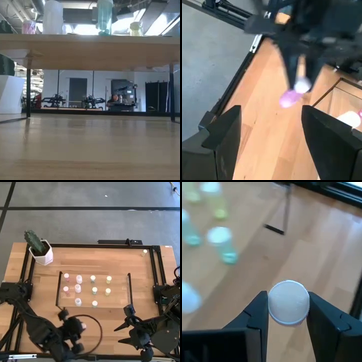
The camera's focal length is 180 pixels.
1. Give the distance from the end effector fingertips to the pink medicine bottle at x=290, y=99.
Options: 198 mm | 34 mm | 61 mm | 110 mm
198 mm
